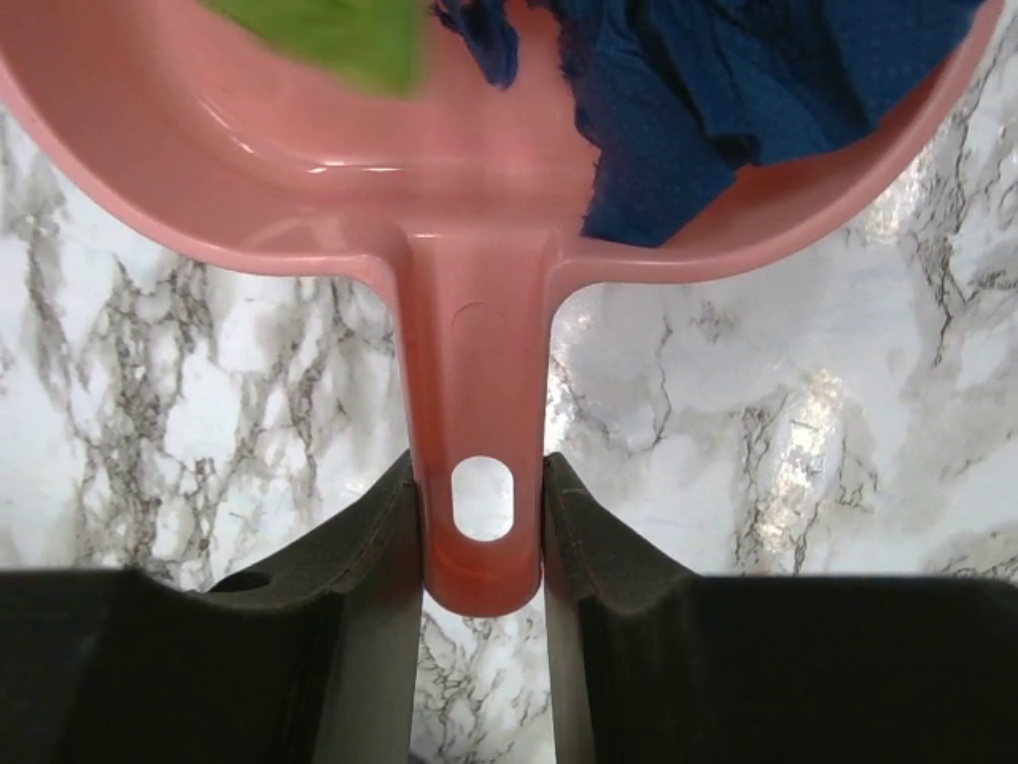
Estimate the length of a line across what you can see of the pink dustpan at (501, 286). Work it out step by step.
True span ≈ 10.4 cm
Endpoints: (501, 93), (501, 613)
Span in the image = 613 − 93 = 520 px
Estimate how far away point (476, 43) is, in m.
0.10
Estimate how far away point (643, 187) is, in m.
0.10
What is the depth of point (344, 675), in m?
0.07
